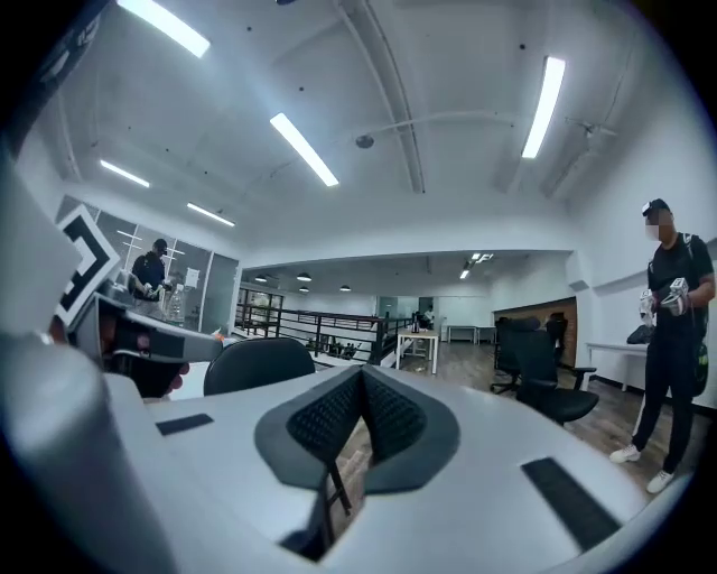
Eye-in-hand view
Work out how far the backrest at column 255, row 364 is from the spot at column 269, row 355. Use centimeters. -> 6.1 cm
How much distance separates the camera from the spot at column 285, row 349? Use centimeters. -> 58.0 cm
